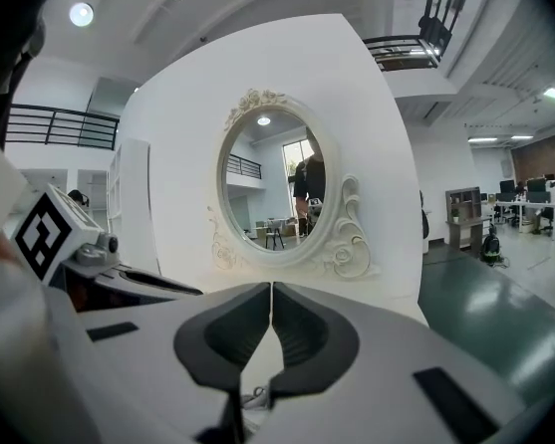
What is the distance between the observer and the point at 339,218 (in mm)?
430

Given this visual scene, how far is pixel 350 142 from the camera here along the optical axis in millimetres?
412

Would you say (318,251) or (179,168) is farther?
(179,168)

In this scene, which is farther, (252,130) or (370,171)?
(252,130)

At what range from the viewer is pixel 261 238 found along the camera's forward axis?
2.067ft

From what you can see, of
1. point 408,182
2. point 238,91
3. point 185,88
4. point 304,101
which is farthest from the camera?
point 185,88

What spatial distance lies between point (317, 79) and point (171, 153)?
0.978 meters

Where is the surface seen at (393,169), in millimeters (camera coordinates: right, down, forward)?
(354, -154, 376)

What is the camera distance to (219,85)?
595mm

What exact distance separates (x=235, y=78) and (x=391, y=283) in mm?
1101

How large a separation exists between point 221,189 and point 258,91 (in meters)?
0.444

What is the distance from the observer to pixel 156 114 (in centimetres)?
97.5

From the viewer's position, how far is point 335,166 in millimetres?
409

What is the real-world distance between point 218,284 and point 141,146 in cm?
136.9

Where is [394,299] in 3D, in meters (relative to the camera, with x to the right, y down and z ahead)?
(0.394, 0.269, 0.412)

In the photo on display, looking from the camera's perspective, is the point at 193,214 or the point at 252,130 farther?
the point at 193,214

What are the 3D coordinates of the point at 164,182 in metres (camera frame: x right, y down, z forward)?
(-0.810, -0.271, 0.905)

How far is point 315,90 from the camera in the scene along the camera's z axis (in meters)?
0.422

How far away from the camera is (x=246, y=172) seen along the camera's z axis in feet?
2.101

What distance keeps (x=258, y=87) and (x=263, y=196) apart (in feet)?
1.615

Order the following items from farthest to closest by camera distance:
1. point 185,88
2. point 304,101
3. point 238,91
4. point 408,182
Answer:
1. point 185,88
2. point 238,91
3. point 304,101
4. point 408,182

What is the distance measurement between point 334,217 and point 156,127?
1578 millimetres

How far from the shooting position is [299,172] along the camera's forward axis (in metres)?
0.522
